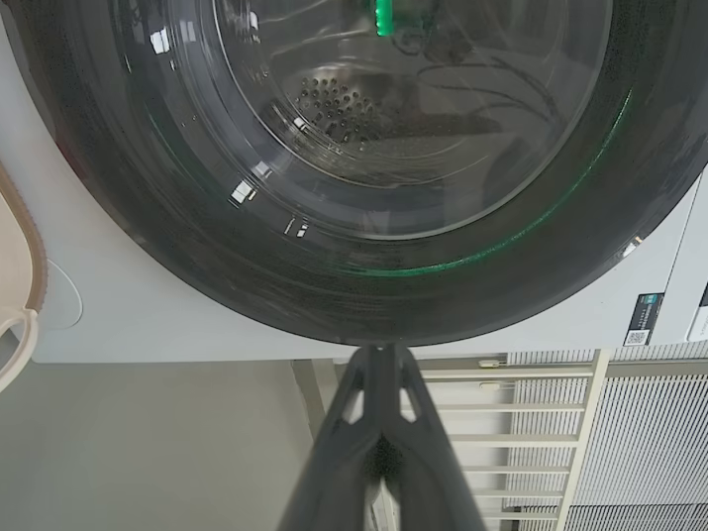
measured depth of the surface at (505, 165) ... 43 centimeters
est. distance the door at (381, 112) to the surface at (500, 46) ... 11 centimeters
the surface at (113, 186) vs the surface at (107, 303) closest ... the surface at (113, 186)
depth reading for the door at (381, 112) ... 44 centimeters
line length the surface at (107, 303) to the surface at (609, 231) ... 48 centimeters
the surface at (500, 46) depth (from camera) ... 40 centimeters
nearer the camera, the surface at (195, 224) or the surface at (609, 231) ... the surface at (609, 231)
